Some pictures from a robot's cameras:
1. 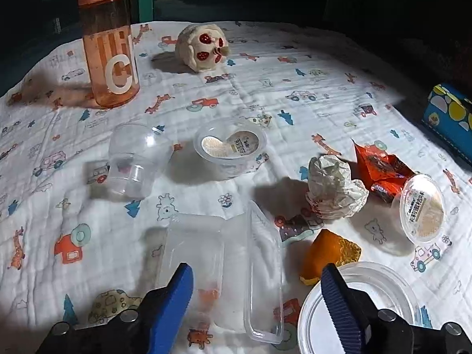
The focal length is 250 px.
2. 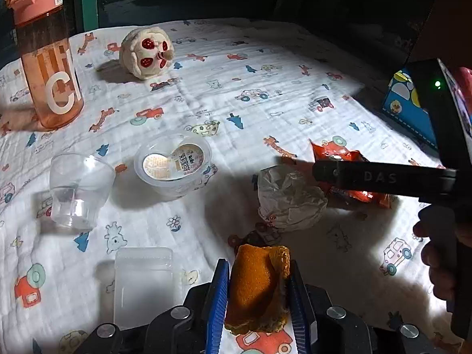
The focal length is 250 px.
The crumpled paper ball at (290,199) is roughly 5.3 cm across.
